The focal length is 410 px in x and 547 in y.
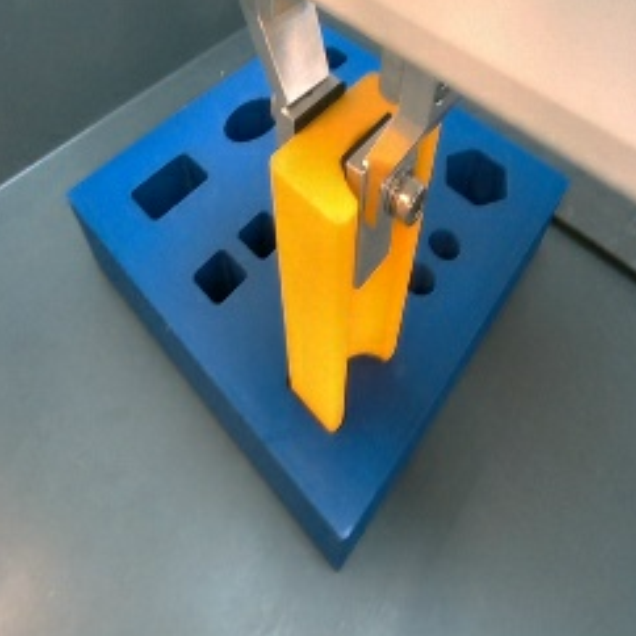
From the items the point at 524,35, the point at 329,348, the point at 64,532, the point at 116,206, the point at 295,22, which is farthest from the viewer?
the point at 116,206

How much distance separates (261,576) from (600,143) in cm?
19.6

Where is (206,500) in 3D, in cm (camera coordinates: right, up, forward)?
(-6.0, -7.4, 21.9)

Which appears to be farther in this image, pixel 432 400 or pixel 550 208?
pixel 550 208

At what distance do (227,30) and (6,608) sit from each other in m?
0.41

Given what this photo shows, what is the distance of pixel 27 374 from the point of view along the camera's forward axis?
0.25 m

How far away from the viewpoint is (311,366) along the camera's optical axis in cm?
16.8

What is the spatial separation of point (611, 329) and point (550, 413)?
73 mm

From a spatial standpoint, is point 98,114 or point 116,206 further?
point 98,114

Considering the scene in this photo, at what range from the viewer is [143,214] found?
9.64 inches

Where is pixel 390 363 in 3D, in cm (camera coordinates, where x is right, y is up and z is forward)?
(3.5, -1.7, 20.2)

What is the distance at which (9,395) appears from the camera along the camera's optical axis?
0.803ft

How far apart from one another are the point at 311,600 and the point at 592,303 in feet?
0.78

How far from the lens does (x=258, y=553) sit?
0.681 ft

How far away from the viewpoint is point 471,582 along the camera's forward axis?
0.20 meters

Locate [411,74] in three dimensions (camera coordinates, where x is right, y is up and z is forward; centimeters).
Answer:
(2.2, 4.4, 9.9)

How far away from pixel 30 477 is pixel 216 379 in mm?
122

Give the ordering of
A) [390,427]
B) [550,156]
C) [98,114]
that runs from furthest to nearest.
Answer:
[98,114], [550,156], [390,427]

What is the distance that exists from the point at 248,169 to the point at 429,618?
21.7 cm

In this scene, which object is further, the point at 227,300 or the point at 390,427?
the point at 227,300

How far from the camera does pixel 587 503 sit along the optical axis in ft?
0.73

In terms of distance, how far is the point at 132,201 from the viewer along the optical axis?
250 mm

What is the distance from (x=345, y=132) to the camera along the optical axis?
12.3cm
